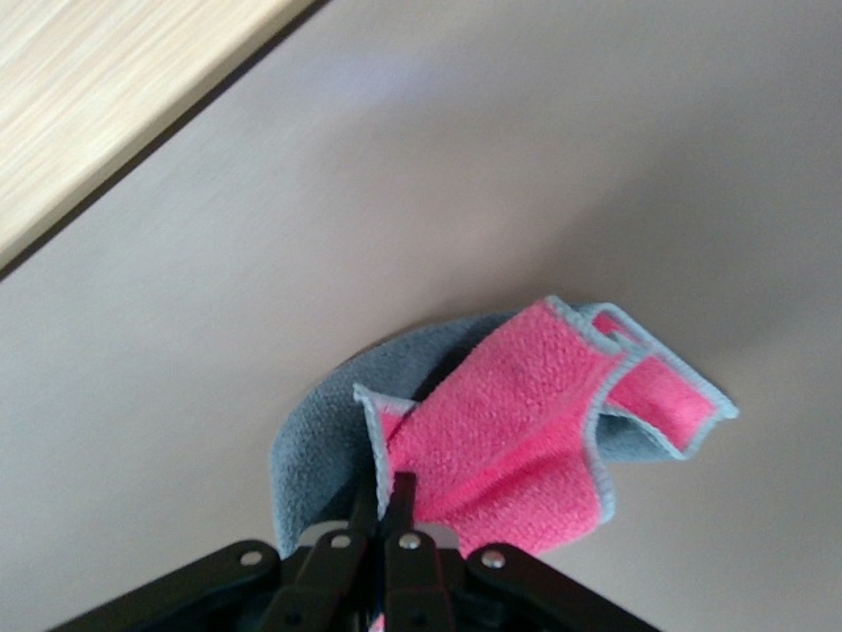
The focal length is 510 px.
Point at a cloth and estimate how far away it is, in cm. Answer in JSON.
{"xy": [507, 408], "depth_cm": 16.2}
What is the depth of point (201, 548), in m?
0.227
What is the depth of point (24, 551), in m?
0.226
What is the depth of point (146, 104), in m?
0.158
